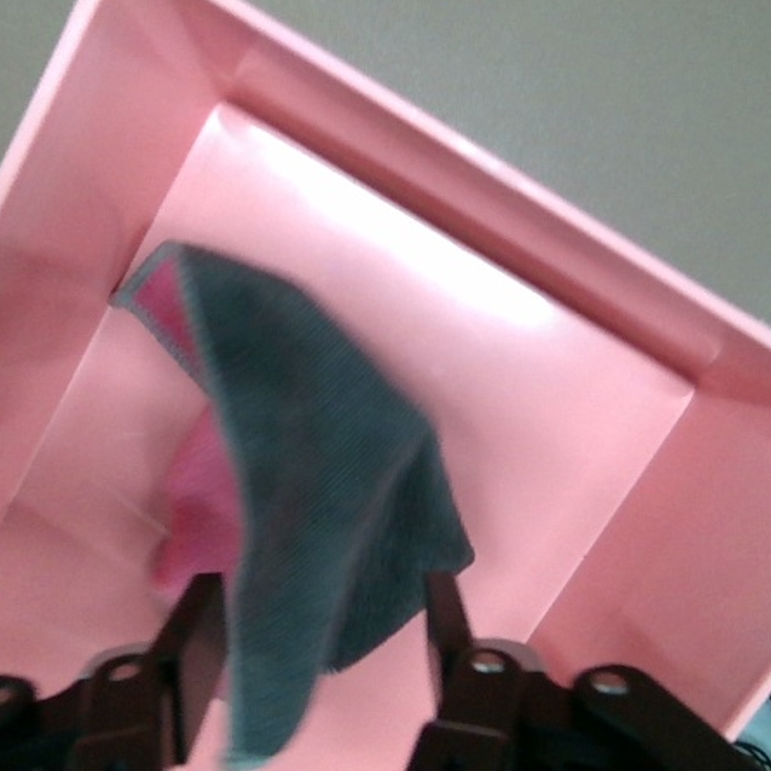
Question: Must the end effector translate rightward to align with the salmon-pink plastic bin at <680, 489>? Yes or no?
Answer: Yes

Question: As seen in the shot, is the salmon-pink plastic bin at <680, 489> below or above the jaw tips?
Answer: Above

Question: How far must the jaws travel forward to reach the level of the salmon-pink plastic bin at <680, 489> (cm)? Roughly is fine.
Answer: 9cm

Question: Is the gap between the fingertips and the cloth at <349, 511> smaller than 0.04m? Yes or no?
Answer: No

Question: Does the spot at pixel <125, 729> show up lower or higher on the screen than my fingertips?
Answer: Lower

